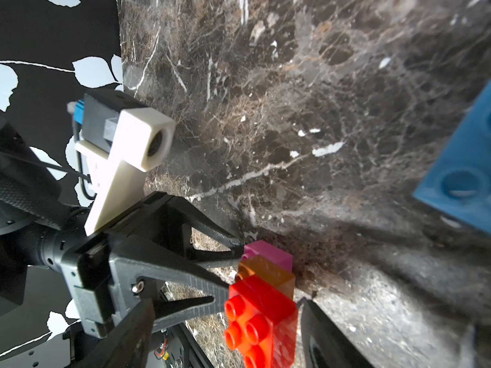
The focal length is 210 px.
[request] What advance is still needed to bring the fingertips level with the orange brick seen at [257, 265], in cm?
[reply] 3.3 centimeters
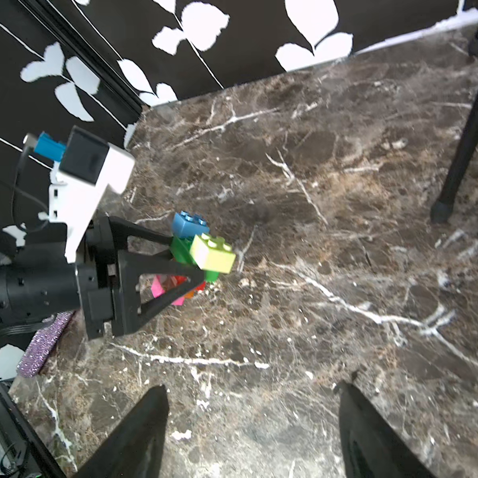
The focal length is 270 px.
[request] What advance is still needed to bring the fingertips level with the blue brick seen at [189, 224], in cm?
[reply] 20.8 centimeters
